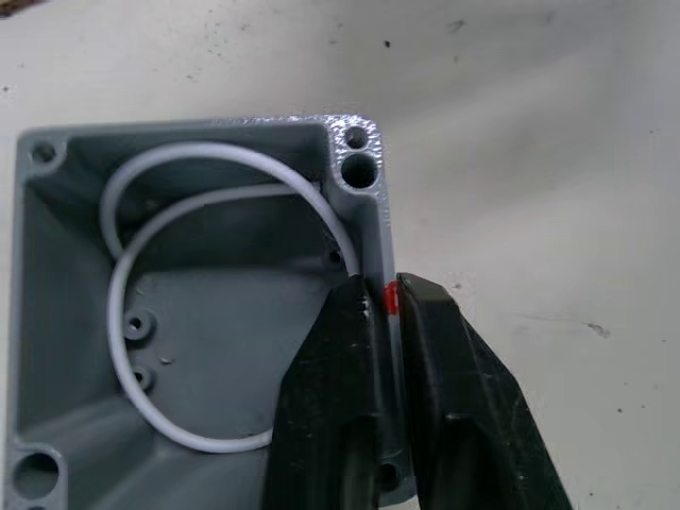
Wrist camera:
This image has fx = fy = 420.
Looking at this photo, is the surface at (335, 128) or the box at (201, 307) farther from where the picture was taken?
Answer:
the box at (201, 307)
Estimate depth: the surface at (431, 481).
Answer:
2.5in
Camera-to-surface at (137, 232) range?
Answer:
4.3in
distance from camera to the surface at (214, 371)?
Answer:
4.2in
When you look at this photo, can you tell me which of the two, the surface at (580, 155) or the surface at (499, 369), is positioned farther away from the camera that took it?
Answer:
the surface at (580, 155)
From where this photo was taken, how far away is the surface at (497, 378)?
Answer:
2.5in
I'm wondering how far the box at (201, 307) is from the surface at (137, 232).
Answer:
1.0in
